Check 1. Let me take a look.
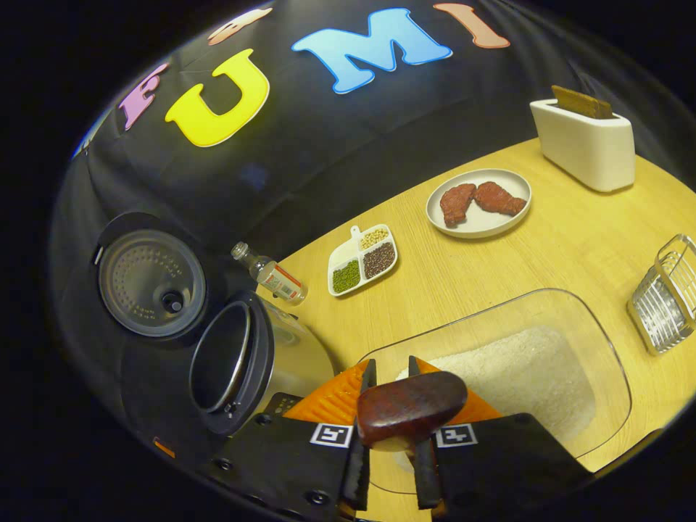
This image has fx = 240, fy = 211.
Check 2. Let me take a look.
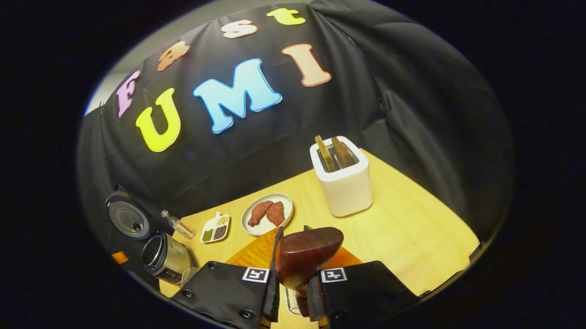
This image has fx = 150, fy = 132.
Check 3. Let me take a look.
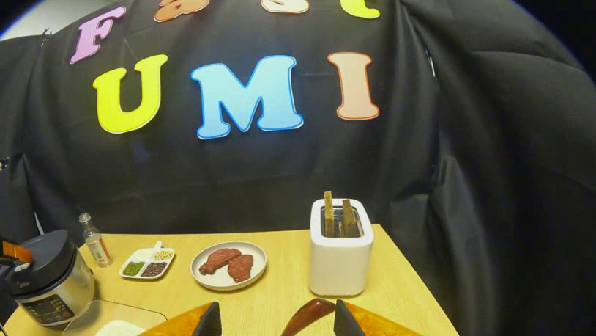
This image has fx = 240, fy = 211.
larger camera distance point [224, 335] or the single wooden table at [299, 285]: The single wooden table at [299, 285].
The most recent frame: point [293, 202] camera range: 80.6cm.
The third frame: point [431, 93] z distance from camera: 79.5cm.
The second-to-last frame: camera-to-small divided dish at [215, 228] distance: 48.6cm.
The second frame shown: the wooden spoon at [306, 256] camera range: 5.8cm.
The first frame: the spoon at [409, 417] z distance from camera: 5.6cm.
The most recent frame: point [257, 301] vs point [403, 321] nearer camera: Point [403, 321].
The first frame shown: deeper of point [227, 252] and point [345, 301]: Point [227, 252].
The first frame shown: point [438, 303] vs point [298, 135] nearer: Point [438, 303].
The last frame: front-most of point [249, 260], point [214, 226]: Point [249, 260].
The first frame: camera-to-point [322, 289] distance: 49.5cm.
